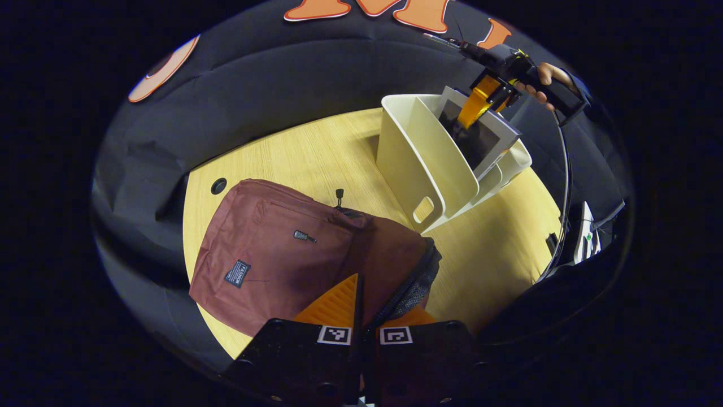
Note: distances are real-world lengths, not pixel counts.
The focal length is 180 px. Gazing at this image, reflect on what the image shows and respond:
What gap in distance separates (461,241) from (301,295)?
335 millimetres

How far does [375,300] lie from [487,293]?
372 millimetres

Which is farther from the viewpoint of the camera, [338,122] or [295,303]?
[338,122]

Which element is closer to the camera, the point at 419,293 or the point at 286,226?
the point at 419,293

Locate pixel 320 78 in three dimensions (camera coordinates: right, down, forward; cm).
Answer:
(-8.8, -31.4, 29.0)

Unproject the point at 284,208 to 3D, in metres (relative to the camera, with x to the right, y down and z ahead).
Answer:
(-0.134, 0.005, 0.297)

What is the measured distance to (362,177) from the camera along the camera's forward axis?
0.402 meters

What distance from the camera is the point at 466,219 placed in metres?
0.367

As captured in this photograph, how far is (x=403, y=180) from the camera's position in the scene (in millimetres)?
308

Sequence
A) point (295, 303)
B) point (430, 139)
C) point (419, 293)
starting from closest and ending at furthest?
point (419, 293) → point (295, 303) → point (430, 139)

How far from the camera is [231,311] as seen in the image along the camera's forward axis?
0.186 meters

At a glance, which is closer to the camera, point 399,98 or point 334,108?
point 399,98

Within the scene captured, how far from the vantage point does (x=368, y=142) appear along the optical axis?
450 mm

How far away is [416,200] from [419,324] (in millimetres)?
244

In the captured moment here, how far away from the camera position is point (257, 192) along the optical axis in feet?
0.943

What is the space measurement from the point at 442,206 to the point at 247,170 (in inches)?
17.60

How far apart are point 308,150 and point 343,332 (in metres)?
0.451

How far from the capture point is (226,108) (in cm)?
25.3

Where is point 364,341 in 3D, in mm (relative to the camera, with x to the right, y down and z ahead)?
(2, 74, 64)

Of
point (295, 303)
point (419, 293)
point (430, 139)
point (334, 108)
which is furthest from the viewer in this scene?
point (334, 108)

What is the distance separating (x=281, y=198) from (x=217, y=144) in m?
0.294

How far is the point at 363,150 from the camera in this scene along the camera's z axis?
0.437 meters

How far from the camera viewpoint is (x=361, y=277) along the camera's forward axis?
0.134m
